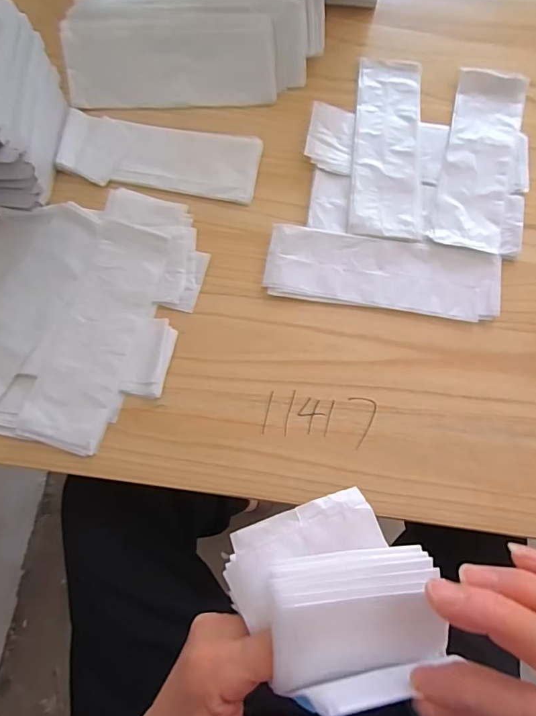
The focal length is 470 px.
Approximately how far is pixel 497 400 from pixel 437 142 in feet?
1.04

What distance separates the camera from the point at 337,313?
524 millimetres

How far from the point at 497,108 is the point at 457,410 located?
14.97 inches

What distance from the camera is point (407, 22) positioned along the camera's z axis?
24.04 inches

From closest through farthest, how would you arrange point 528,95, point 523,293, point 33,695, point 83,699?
point 83,699 → point 523,293 → point 528,95 → point 33,695

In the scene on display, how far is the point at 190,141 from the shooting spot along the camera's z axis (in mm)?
565

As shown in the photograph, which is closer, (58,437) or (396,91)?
(58,437)

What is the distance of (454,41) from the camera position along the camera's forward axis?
1.973ft

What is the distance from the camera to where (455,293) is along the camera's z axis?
52.0 cm

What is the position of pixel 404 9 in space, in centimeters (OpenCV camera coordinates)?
(17.8, -44.4, 61.5)

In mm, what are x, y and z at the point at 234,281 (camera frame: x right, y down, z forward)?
(-36, -85, 540)

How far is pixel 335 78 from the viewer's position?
23.39 inches

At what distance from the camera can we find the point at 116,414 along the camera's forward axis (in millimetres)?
498

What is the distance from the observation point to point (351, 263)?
532mm

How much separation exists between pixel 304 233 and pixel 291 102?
174 millimetres

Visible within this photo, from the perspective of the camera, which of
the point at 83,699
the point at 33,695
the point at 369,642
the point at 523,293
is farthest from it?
the point at 33,695

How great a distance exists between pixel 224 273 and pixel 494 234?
1.027 ft

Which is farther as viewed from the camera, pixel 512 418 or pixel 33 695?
pixel 33 695

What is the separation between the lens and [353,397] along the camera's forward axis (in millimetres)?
502

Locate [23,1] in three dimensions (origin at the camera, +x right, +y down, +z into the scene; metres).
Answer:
(-0.304, -0.444, 0.629)

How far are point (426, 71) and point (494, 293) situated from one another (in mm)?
298

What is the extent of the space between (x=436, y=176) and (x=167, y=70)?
338 millimetres
